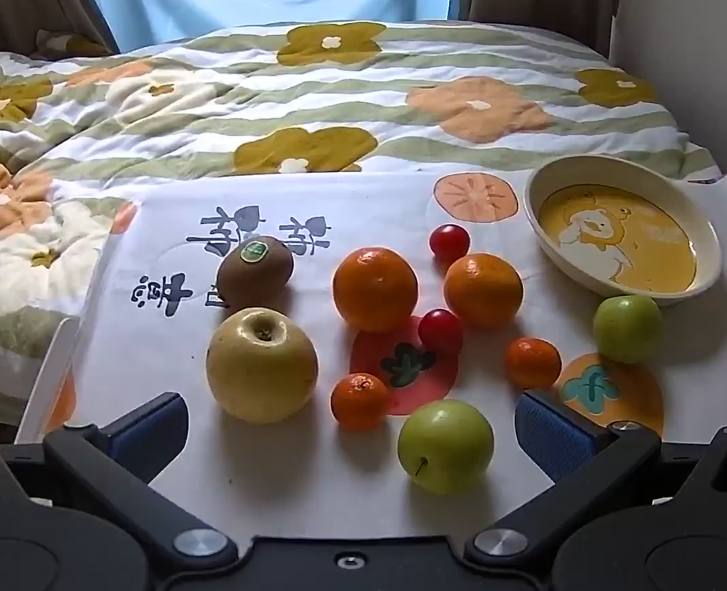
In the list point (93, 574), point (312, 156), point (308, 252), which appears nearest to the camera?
point (93, 574)

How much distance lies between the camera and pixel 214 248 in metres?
0.441

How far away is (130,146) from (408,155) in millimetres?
572

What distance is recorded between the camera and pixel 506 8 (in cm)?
140.0

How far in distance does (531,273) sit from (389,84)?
2.563 feet

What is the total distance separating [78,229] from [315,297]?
1.947 ft

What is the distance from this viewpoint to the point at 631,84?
1044 millimetres

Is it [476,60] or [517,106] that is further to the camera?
[476,60]

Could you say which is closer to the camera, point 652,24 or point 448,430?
point 448,430

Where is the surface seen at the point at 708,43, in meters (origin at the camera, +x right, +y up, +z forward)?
(0.872, 0.621, 0.938)

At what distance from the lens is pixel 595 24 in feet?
4.511

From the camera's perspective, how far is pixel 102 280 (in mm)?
408

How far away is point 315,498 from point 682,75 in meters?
1.384

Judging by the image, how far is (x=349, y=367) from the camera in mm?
356

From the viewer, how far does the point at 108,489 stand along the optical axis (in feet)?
0.234

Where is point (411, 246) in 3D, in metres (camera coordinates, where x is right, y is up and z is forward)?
(0.042, 0.043, 0.440)

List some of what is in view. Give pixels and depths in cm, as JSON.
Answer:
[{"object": "cherry tomatoes", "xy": [440, 332], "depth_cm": 35.0}, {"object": "kiwi", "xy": [254, 272], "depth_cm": 37.8}, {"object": "yellow apple", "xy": [261, 364], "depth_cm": 29.4}]

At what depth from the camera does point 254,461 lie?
0.307 meters
